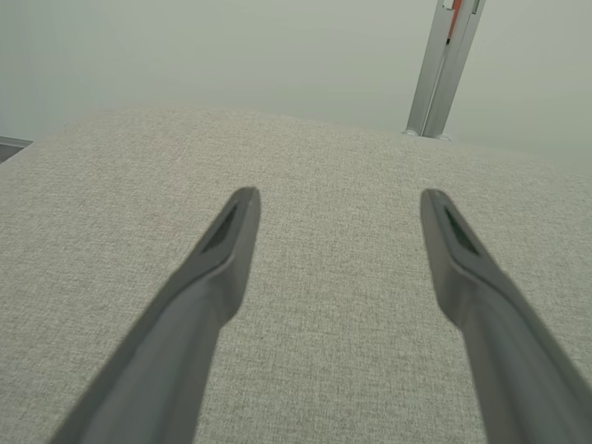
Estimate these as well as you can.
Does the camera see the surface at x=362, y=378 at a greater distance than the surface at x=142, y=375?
Yes.

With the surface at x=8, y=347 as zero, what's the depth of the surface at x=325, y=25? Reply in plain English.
The surface at x=325, y=25 is farther from the camera than the surface at x=8, y=347 by 17.3 inches.

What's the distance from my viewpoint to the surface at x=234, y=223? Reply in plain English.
Seen from the camera, the surface at x=234, y=223 lies at a depth of 3.6 inches.

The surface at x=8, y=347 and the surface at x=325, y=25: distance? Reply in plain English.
From the surface at x=8, y=347 to the surface at x=325, y=25 it is 24.7 inches.

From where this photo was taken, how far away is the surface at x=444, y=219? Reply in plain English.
The distance from the camera to the surface at x=444, y=219 is 3.5 inches.

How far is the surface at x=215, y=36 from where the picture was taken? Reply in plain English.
The distance between the lens and the surface at x=215, y=36 is 27.5 inches.

